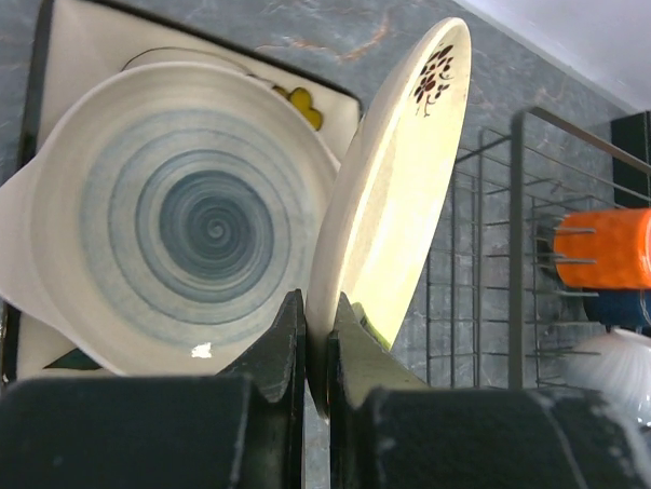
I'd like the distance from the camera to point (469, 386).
33 mm
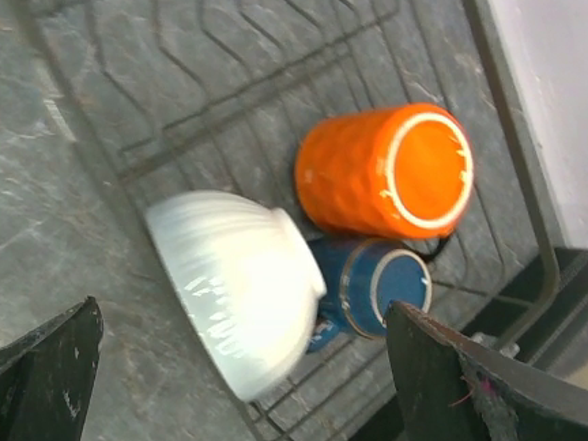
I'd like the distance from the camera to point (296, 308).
261 mm
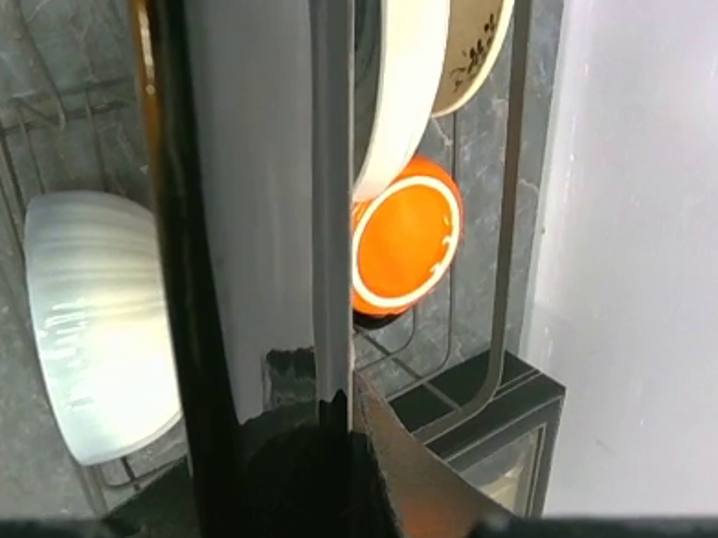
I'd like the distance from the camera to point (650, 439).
632 mm
